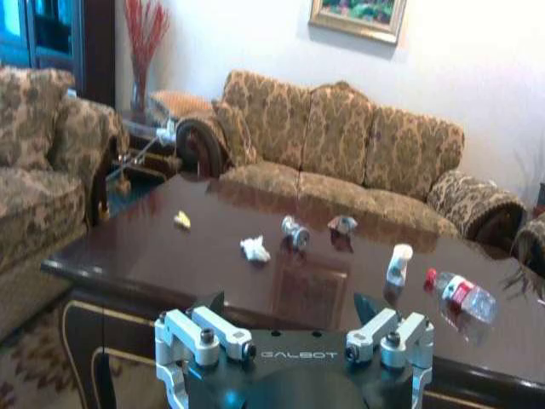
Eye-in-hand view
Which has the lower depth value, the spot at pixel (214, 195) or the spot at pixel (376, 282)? spot at pixel (376, 282)
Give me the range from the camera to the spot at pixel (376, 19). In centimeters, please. 236.0
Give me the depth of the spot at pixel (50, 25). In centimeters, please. 225.6
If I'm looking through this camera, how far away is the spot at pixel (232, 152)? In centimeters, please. 190.6
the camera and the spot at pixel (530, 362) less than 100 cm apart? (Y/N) Y
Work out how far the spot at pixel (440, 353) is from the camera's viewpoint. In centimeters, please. 61.1
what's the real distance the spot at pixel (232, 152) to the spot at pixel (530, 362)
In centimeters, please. 164.7
